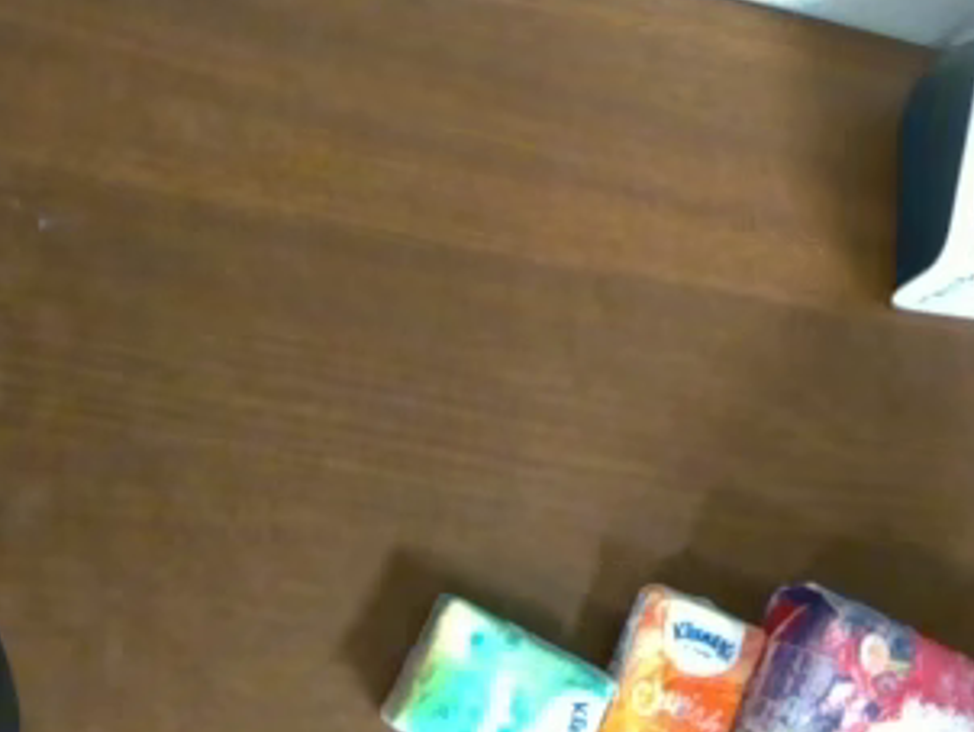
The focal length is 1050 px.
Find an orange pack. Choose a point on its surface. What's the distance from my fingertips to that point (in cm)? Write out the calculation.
Where the fingertips would meet: pixel (528, 669), depth ≈ 9.5 cm
Orange pack: pixel (688, 652), depth ≈ 42.2 cm
Forward = object depth - fingertip depth = 42.2 - 9.5 = 32.7 cm
Right of the fingertips ≈ 6.1 cm
Down from the fingertips ≈ 10.9 cm
Total distance = √(forward² + right² + down²) = √(32.7² + 6.1² + 10.9²) = 35.0 cm
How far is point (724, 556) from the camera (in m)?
0.46
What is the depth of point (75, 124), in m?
0.42
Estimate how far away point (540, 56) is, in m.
0.48
